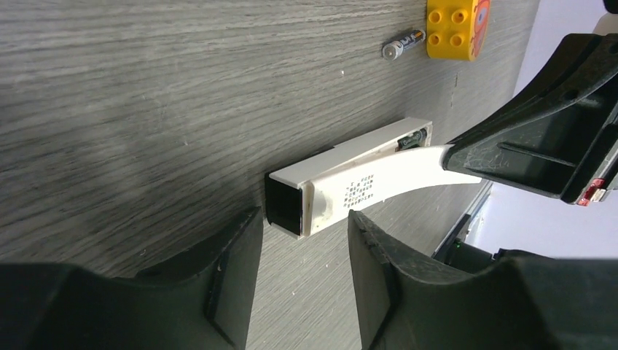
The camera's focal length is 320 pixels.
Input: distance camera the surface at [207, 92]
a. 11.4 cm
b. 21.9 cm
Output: a
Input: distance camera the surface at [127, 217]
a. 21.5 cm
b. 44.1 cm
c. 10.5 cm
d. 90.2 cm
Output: c
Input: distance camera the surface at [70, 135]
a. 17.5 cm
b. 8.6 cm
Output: b
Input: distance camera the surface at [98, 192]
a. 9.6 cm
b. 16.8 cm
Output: a
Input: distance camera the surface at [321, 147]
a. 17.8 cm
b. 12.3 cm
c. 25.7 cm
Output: a
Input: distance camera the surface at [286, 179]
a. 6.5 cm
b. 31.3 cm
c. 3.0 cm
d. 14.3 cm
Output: d
